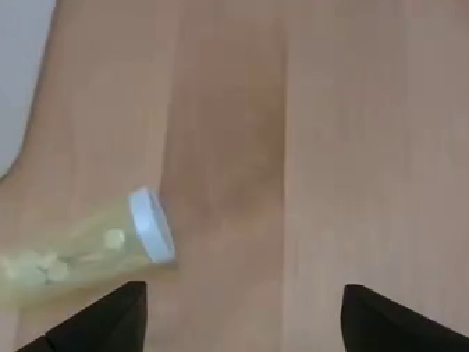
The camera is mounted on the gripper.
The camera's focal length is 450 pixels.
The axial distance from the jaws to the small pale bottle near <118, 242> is 5.0 cm.
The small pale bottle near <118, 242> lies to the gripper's left.
